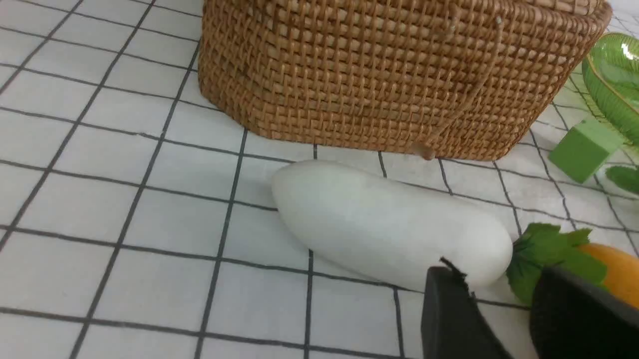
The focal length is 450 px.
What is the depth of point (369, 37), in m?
0.257
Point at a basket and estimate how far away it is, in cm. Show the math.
Pixel: (376, 75)
Edge pixels: (198, 80), (566, 80)
Apparent size = 566 - 198 = 368 px
Actual size ≈ 24.6 cm
Depth = focal length * actual size / apparent size = 450 * 24.6 / 368 = 30.1 cm
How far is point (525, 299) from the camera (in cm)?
25.5
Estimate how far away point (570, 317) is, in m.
0.102
